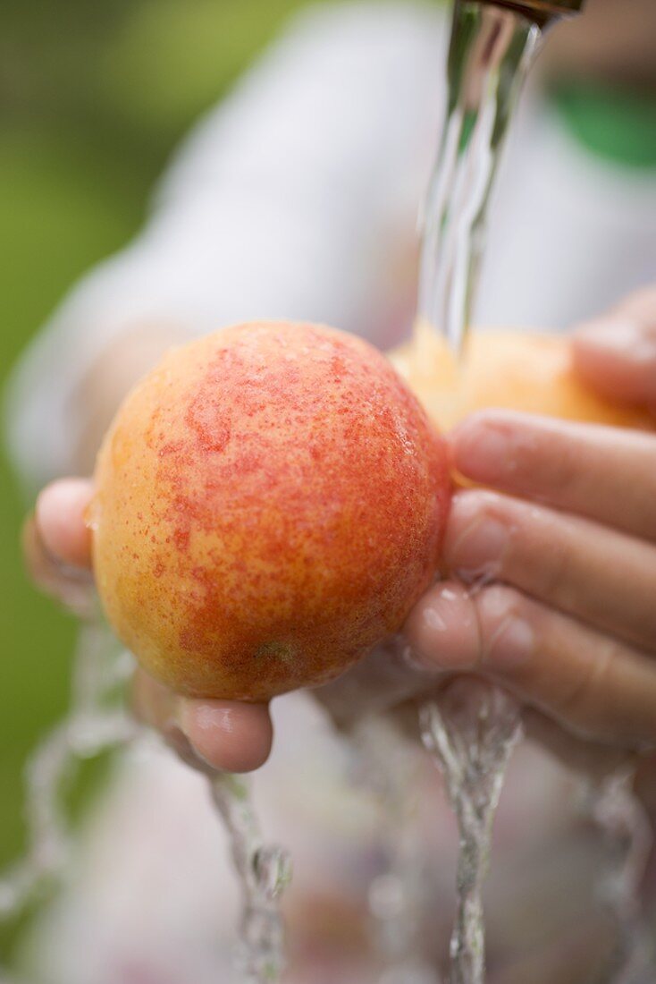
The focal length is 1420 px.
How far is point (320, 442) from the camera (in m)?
0.215
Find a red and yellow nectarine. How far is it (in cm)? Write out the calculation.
Location: (265, 509)
Edges: (168, 682), (360, 341)
Span in pixels = √((360 - 168)² + (682 - 341)²) = 391 px
Physical span ≈ 6.0 cm
Distance from the camera = focal length × physical span / span in pixels = 1420 × 6.0 / 391 = 21.8 cm
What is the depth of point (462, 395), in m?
0.262
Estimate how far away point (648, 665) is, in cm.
25.4
